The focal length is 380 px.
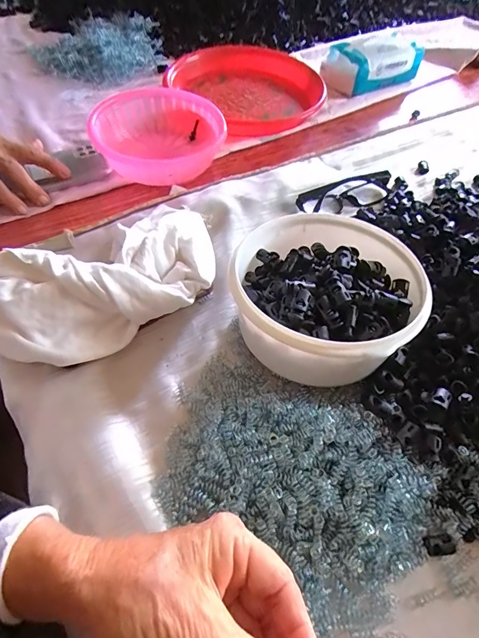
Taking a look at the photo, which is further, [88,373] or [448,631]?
[88,373]

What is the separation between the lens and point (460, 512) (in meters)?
0.280

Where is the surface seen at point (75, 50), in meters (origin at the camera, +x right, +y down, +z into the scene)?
(-0.345, -0.563, 0.799)

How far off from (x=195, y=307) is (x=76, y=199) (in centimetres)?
24.7

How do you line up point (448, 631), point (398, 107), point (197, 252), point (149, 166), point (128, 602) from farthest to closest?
point (398, 107) > point (149, 166) > point (197, 252) > point (448, 631) > point (128, 602)

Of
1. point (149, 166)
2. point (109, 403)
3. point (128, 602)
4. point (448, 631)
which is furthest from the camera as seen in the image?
point (149, 166)

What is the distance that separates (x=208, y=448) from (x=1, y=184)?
1.244 feet

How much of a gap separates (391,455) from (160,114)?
0.575 metres

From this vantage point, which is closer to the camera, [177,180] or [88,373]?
[88,373]

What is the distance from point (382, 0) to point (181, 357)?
1.027m

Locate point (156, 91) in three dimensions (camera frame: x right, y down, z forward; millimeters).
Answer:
(-128, -351, 587)

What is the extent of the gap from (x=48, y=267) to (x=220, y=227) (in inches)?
7.61

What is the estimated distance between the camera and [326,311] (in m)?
0.300

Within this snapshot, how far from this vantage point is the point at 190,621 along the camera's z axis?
0.569 feet

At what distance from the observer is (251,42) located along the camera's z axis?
0.808m

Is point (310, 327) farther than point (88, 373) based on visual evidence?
No

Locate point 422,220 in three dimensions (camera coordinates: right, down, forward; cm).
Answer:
(19.9, -10.7, 41.5)

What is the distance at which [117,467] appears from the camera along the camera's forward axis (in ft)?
0.946

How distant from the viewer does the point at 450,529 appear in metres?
0.273

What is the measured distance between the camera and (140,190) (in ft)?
1.645

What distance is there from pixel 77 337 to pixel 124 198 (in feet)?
0.775

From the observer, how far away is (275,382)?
1.114 feet

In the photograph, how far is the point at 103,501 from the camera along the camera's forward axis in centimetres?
28.0
